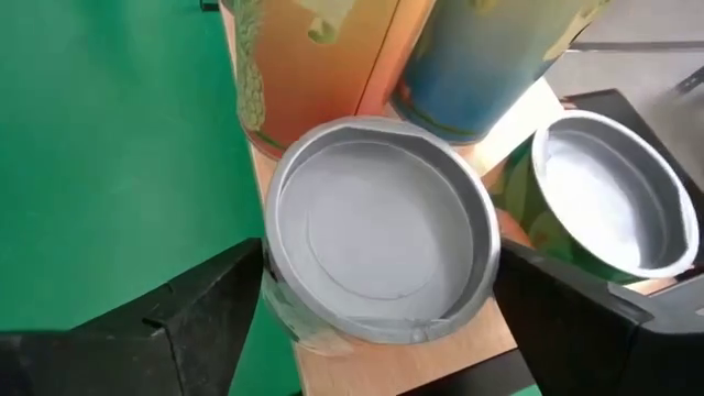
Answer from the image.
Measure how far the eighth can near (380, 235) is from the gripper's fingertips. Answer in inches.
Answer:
0.4in.
